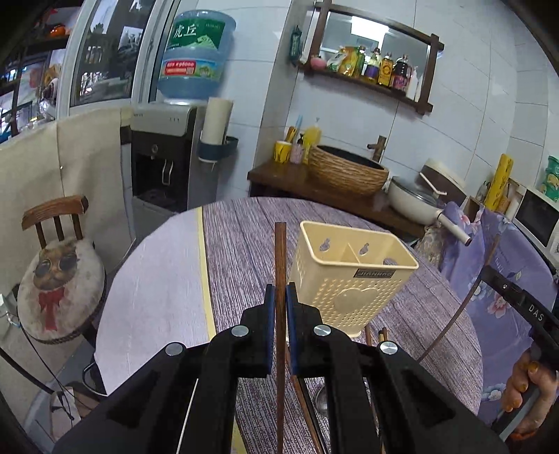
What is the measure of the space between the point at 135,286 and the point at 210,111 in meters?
0.594

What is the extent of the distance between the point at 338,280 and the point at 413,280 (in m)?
0.371

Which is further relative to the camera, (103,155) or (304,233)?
(103,155)

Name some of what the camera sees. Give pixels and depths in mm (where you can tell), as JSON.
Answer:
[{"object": "brown chopstick", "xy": [280, 251]}, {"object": "water dispenser", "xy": [164, 153]}, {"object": "woven basin", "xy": [347, 171], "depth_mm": 773}, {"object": "round tabletop", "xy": [241, 244], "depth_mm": 427}]

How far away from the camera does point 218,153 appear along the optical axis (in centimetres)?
70.8

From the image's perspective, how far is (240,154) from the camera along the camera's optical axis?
88.4 centimetres

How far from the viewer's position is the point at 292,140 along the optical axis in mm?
1106

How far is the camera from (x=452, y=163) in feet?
3.068

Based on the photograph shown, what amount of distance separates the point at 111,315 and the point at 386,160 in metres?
1.319

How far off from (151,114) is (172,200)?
1.185 ft

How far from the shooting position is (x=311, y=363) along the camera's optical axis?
2.36 inches

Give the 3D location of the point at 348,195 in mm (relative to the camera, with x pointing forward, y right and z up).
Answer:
(836, 278, 159)

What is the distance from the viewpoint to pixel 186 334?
0.242 meters

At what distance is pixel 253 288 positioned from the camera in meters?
0.339

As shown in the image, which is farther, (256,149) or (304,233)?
(256,149)

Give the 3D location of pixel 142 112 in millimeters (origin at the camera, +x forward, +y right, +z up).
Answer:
(579, -512, 455)

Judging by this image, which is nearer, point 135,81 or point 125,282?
point 125,282

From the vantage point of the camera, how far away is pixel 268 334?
73 millimetres
